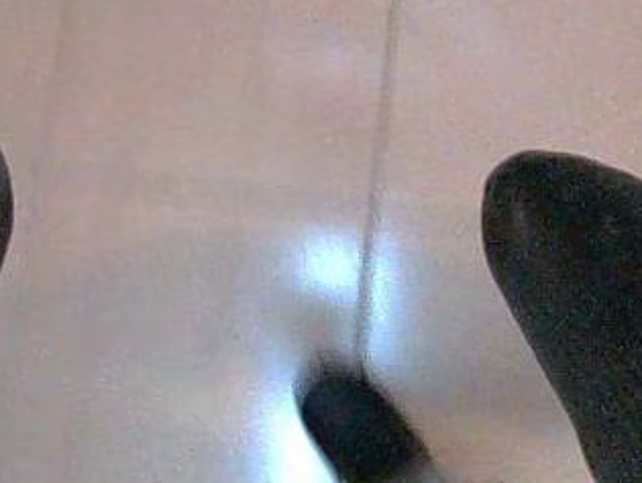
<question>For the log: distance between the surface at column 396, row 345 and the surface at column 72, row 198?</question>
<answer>Looks like 305 millimetres.</answer>
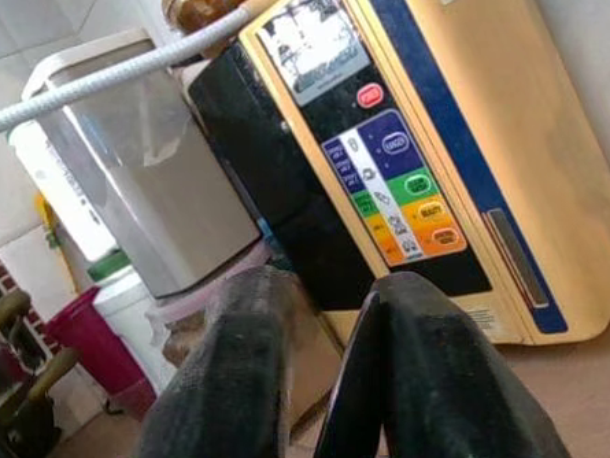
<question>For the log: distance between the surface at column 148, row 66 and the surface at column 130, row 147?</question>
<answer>Looks like 75 millimetres.</answer>
